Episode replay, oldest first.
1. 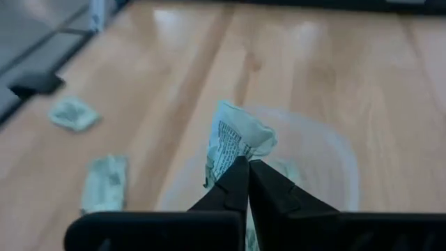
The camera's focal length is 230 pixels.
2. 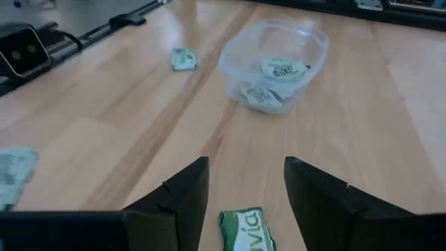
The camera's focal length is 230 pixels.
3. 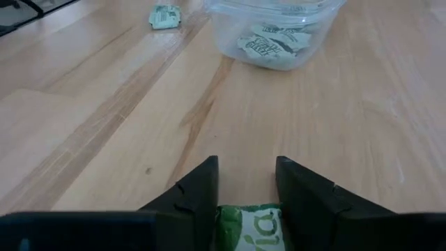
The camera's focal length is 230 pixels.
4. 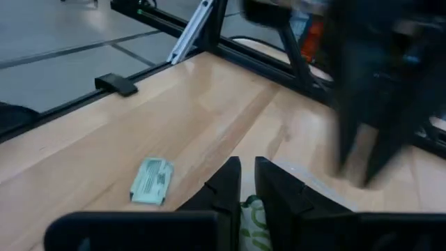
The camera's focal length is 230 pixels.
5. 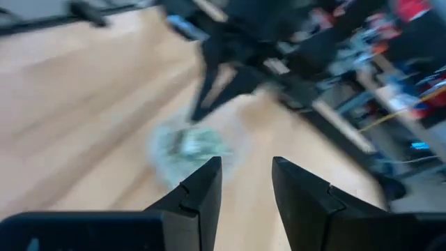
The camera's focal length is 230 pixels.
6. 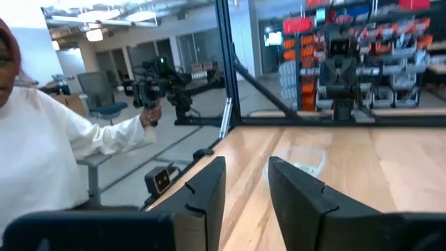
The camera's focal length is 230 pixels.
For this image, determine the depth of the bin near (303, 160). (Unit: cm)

52.7 centimetres.

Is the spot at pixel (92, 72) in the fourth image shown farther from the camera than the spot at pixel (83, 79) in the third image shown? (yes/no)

Yes.

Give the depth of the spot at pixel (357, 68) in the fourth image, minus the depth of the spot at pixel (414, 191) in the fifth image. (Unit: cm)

-302.3 centimetres.

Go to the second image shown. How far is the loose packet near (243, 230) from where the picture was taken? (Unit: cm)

14.0 centimetres.

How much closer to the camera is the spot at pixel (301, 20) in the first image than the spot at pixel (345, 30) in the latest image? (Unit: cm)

22.5 centimetres.

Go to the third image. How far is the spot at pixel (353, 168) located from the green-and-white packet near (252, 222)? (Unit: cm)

7.1 centimetres.

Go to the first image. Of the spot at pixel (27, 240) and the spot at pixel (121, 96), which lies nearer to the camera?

The spot at pixel (27, 240).

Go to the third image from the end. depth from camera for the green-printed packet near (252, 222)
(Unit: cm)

8.3 centimetres.

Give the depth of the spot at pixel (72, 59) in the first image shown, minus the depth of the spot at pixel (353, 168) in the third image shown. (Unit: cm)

16.8 centimetres.

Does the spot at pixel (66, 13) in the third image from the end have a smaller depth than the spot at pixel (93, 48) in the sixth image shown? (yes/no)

Yes.

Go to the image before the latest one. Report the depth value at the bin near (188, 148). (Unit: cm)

31.1 centimetres.

